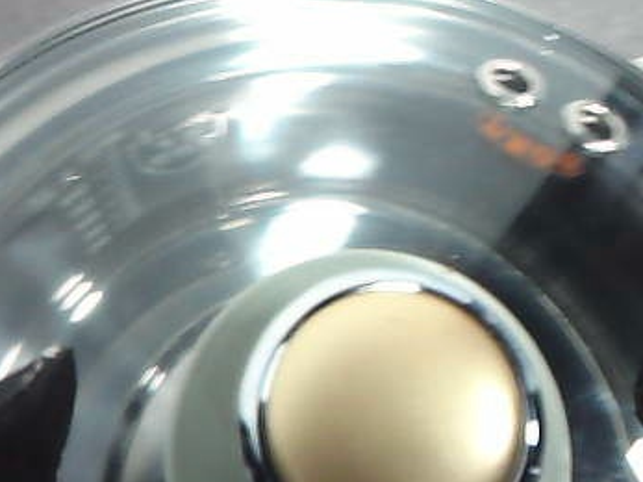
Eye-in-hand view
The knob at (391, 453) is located 1.3 centimeters from the end effector's fingertips.
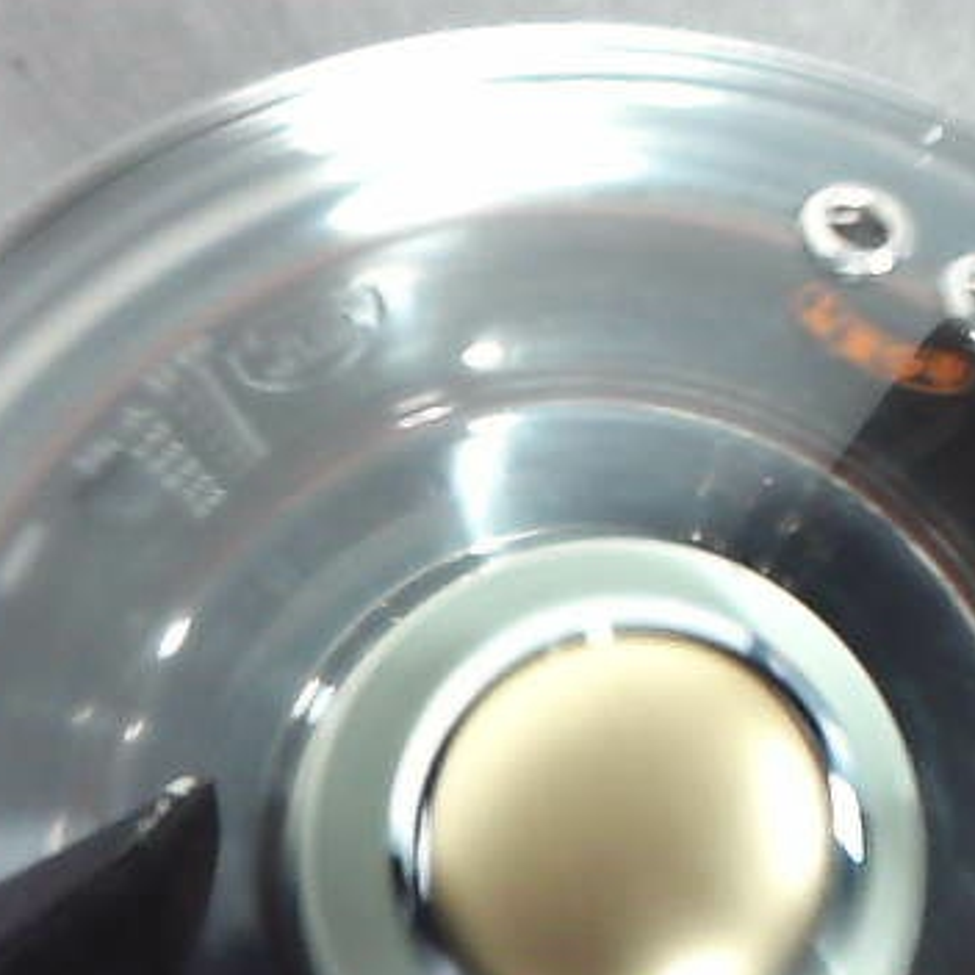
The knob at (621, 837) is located 0.9 centimeters from the end effector's fingertips.
